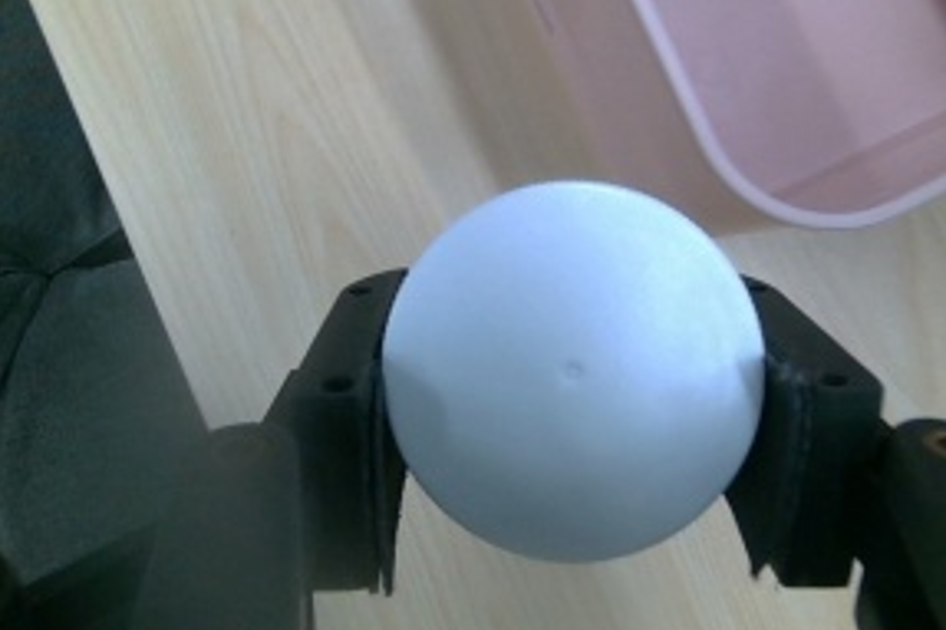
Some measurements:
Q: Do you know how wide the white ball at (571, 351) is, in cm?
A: 4.3 centimeters.
